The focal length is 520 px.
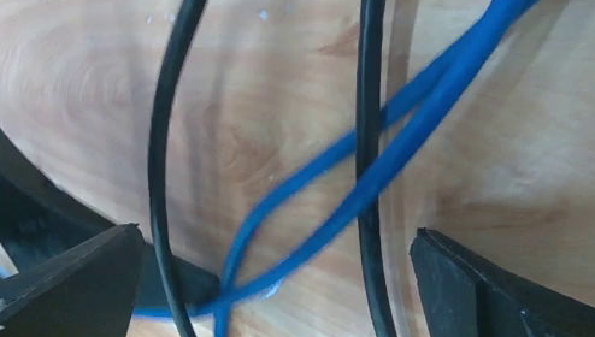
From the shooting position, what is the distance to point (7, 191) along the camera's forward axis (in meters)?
0.19

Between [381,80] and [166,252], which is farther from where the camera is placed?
[166,252]

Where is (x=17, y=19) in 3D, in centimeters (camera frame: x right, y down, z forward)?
(-15.8, -8.4, 29.2)

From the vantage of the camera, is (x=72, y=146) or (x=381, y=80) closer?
(x=381, y=80)

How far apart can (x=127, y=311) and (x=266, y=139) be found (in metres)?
0.08

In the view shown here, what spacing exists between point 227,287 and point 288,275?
3.7 centimetres

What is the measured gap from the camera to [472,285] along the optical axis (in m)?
0.11

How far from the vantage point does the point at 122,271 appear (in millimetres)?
128

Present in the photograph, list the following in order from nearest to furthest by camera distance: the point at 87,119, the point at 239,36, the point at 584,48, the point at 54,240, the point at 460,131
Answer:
the point at 584,48, the point at 460,131, the point at 239,36, the point at 54,240, the point at 87,119

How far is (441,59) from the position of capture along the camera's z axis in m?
0.13

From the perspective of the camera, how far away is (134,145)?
244mm

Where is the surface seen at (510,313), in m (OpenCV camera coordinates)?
(0.037, 0.025, 0.088)

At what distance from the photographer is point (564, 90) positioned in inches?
4.51

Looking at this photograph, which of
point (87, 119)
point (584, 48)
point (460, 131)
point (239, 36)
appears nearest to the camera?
point (584, 48)

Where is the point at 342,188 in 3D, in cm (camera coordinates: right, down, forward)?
(1.5, 0.6, 16.6)

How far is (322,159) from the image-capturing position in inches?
6.59

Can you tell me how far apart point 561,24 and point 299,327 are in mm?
141

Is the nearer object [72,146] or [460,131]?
[460,131]

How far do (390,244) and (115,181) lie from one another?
0.543 feet

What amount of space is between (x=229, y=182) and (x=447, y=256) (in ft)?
0.34

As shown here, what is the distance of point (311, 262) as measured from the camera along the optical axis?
0.18 metres

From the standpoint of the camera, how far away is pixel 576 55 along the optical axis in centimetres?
11.1

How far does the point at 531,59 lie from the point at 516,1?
0.049ft
